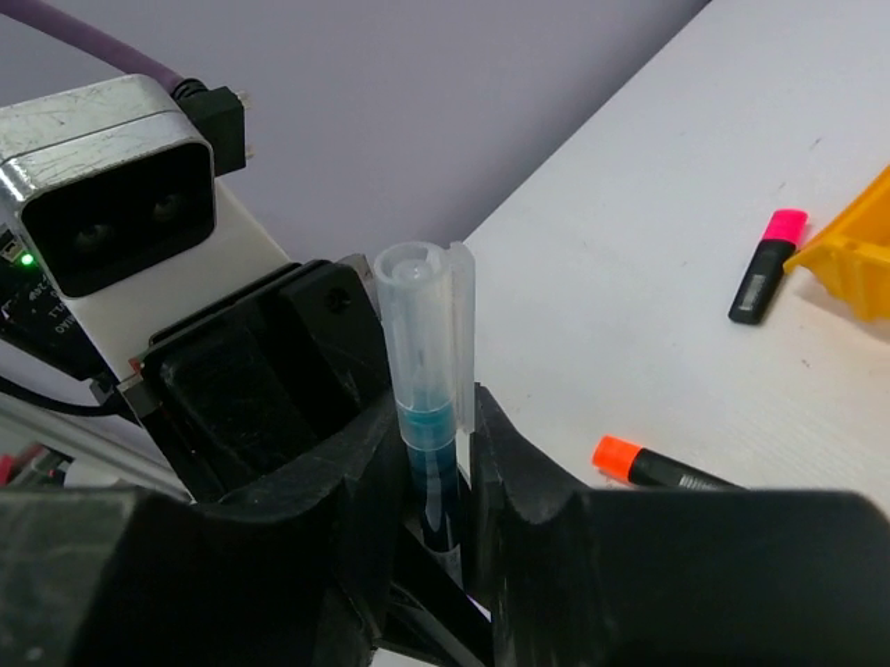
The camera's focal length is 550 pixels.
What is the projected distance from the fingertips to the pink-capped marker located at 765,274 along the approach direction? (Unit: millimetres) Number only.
220

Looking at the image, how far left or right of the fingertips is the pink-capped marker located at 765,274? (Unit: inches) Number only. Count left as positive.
-9.5

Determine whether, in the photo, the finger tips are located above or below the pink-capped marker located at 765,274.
below

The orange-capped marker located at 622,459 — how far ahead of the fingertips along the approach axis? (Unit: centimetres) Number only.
10.0

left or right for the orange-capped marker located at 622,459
right

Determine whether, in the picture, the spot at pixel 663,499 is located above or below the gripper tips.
below

